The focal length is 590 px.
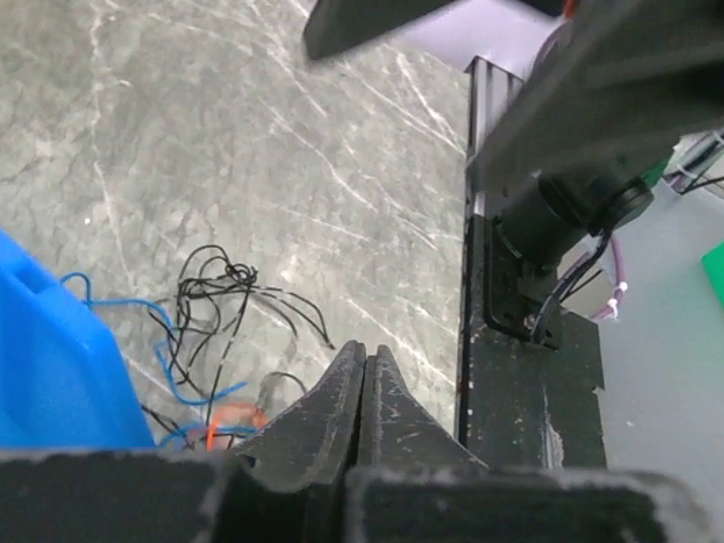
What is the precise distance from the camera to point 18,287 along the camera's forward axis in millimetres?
195

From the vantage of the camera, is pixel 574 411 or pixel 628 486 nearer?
pixel 628 486

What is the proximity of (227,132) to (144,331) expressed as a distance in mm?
179

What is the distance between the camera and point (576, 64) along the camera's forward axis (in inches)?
5.13

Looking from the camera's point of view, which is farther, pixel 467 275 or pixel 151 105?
pixel 467 275

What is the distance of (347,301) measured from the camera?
398mm

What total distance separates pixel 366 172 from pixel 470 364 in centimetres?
17.9

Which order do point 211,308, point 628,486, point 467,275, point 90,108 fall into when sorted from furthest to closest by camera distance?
point 467,275 → point 90,108 → point 211,308 → point 628,486

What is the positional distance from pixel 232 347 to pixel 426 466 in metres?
0.279

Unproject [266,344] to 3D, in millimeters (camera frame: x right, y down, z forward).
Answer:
(-57, 44, 352)

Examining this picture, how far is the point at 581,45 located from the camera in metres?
0.129

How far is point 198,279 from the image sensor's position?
1.169ft

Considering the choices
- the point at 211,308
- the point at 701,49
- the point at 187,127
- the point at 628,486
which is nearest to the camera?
the point at 628,486

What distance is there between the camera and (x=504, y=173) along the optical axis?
0.142 meters

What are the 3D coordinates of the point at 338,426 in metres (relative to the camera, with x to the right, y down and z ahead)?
(-0.004, 0.024, 0.091)

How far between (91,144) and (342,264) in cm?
17.7

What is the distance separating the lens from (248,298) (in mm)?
365

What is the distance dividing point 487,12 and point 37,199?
0.510 meters

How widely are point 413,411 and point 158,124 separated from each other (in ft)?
1.230

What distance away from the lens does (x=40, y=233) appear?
0.332m

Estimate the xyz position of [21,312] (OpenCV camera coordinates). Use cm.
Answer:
(-11.4, 1.4, 20.2)

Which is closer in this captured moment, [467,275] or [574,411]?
[574,411]

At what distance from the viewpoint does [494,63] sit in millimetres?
695
